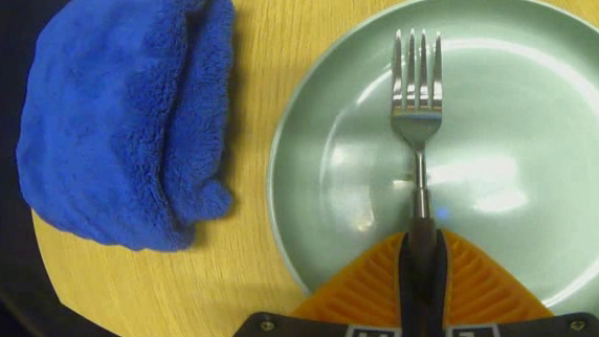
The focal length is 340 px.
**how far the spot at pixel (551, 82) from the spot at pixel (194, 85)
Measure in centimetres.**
The distance is about 18 cm.

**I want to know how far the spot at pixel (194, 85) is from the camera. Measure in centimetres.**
The camera is 16 cm from the spot at pixel (194, 85).

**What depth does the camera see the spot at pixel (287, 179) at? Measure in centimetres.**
Around 16 cm.

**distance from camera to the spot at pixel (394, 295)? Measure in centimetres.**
Close to 10 cm.

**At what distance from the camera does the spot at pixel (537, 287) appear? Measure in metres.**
About 0.13 m.

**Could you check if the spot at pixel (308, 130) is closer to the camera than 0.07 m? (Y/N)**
N

